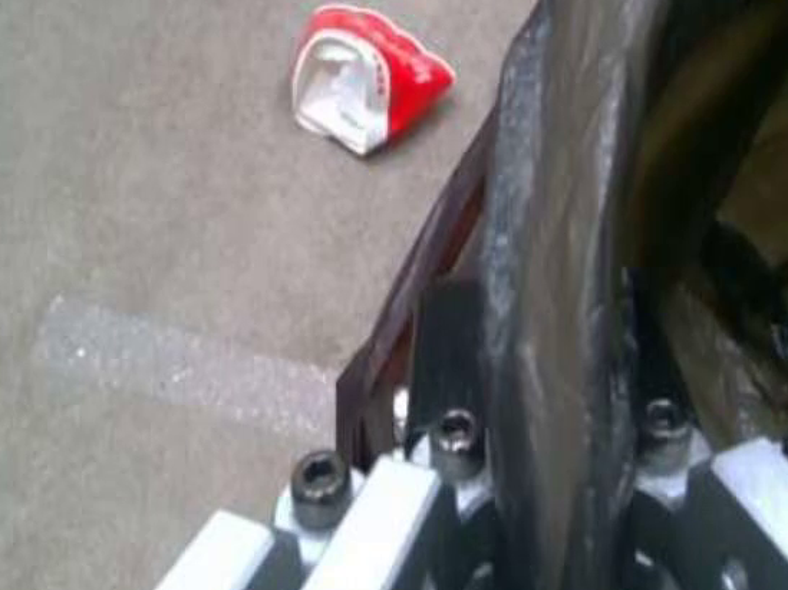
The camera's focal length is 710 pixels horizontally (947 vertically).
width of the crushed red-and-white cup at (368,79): 12.1cm
